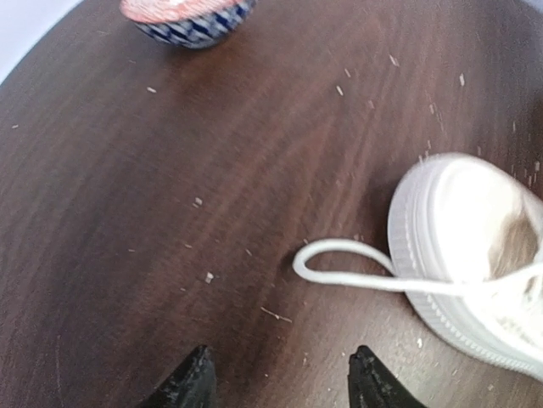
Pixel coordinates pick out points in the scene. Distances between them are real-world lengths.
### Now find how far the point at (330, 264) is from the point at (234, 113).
approx. 12.2 centimetres

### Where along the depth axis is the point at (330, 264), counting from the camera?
approx. 16.1 centimetres

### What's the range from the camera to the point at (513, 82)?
approx. 20.9 centimetres

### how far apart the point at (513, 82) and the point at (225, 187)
approx. 30.7 centimetres

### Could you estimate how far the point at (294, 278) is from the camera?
approx. 15.9 centimetres

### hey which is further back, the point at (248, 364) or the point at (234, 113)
the point at (234, 113)

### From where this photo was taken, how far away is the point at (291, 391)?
approx. 13.9 centimetres

